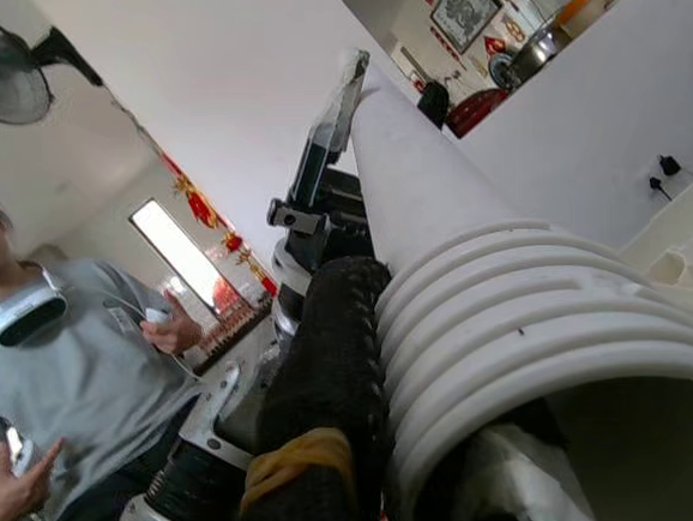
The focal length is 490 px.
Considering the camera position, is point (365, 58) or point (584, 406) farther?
point (365, 58)

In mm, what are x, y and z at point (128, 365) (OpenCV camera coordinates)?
(-486, 235, 1082)

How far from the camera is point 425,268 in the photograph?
0.248 feet

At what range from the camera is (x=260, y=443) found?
72 mm

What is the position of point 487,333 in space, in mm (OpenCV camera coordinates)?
(20, 10, 68)

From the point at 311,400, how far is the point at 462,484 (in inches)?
0.93

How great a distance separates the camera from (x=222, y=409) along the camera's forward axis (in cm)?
30.8

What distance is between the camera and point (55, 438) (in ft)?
3.282

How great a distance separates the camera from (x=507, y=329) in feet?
0.225

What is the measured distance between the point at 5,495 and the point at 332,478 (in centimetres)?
109.5

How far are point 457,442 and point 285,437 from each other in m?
0.024

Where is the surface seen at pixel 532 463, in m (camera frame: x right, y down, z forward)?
(0.024, 0.027, 0.064)

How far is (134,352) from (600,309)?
1.169 metres

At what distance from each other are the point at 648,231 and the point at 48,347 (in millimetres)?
1111

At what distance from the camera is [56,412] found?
101.2cm

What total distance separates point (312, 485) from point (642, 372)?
0.157ft

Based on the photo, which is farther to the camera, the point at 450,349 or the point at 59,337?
the point at 59,337

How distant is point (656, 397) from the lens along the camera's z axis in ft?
0.285

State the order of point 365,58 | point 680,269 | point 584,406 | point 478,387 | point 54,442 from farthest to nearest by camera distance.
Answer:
1. point 54,442
2. point 680,269
3. point 365,58
4. point 584,406
5. point 478,387

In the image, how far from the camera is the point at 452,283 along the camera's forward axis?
7.1 cm

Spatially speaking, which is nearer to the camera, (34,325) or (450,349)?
(450,349)

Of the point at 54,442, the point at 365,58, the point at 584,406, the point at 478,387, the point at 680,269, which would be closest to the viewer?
the point at 478,387

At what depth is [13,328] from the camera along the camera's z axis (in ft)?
3.339
